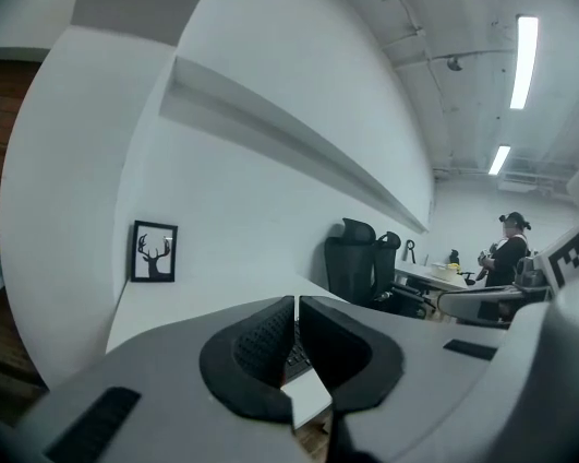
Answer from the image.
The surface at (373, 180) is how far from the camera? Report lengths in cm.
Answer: approximately 113.4 centimeters
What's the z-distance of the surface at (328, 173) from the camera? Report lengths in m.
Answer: approximately 0.992 meters
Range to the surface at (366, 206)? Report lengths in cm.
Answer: approximately 139.7 centimeters
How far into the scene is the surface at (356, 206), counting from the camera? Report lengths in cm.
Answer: approximately 126.7 centimeters
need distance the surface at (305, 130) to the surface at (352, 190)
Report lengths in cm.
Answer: approximately 69.6 centimeters
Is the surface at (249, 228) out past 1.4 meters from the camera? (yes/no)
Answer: no
